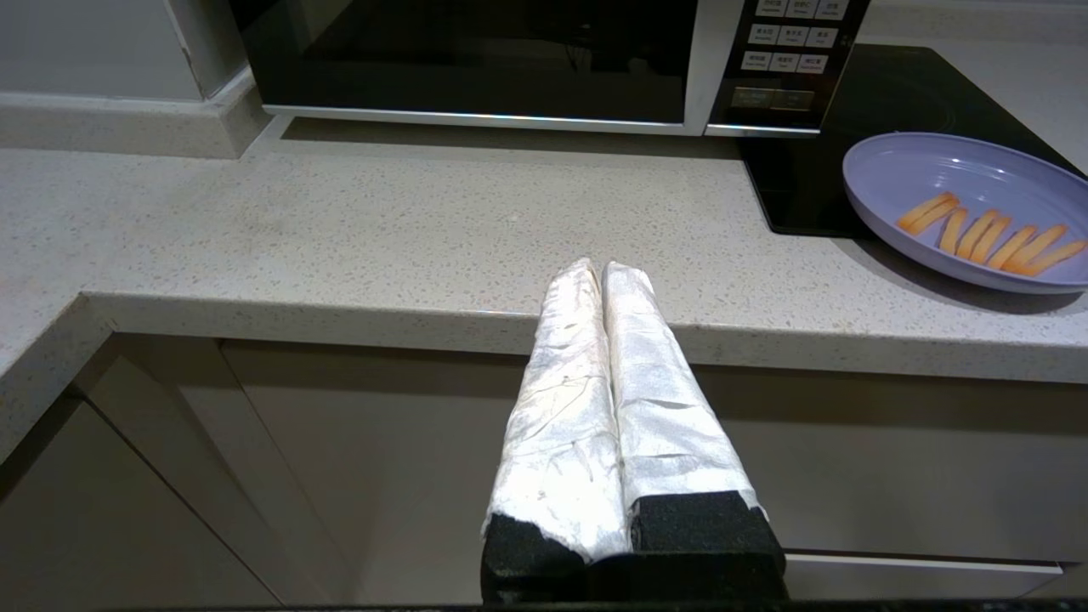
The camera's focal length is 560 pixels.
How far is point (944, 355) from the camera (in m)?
0.360
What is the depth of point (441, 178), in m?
0.467
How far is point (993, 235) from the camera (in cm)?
40.4
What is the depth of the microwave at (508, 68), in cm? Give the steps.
Real span: about 48.4 cm
Edges: (252, 68), (843, 68)
Span in pixels = 843 - 252 = 591 px
Depth = focal length * real span / span in pixels = 560 * 48.4 / 591 = 45.9 cm
